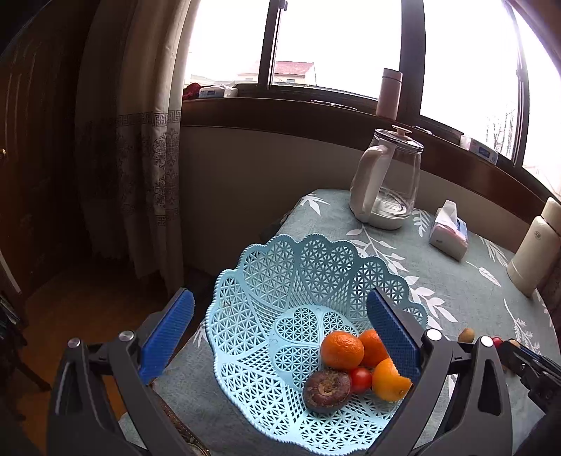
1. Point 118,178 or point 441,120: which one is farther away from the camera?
Point 118,178
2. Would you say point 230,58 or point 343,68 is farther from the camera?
Point 230,58
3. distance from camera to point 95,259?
43.2in
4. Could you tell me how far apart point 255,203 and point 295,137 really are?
11.3in
